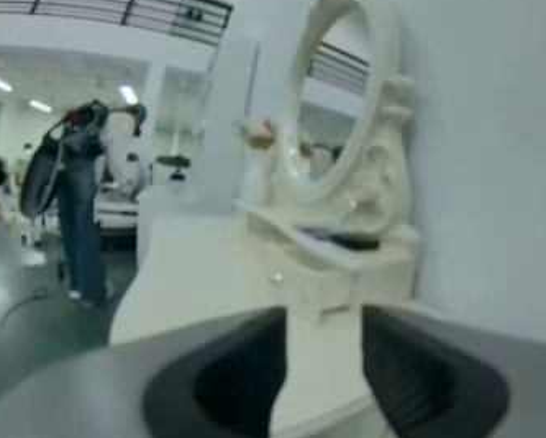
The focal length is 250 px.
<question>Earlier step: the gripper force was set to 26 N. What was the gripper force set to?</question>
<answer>The gripper force was set to 26 N.</answer>
<question>Which of the point at (343, 155) and the point at (254, 50) is at the greater distance from the camera? Tell me briefly.</question>
<answer>I think the point at (254, 50).</answer>
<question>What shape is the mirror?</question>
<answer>Tall oval</answer>
<question>From the camera, how far is the drawer at pixel (282, 278) (cm)? Roughly is fine. Tell me briefly.</question>
<answer>38 cm.</answer>
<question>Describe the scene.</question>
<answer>A pale dressing table with an ornate mirror stands against a wall, with the dark gripper fingers in front of it. To the left, someone wearing a backpack-like device stands in a bright, open room. A railing runs along an upper level in the background.</answer>
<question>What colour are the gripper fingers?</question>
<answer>The gripper fingers are black.</answer>
